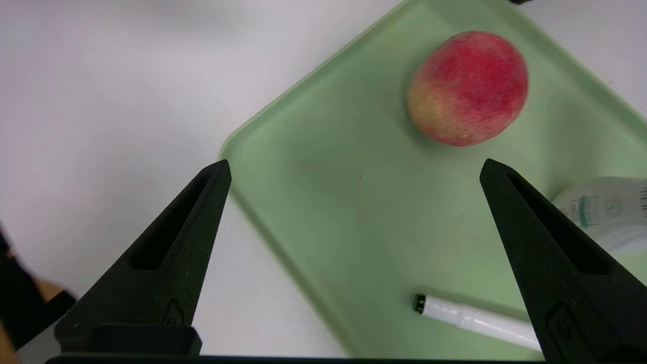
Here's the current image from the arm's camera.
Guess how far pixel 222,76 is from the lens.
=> 11.1 inches
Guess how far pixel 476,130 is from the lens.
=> 8.1 inches
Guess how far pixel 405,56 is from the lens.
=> 10.6 inches
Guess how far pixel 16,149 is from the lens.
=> 11.1 inches
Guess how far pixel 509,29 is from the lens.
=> 10.5 inches
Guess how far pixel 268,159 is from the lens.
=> 10.3 inches
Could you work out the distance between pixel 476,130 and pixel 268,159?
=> 6.0 inches
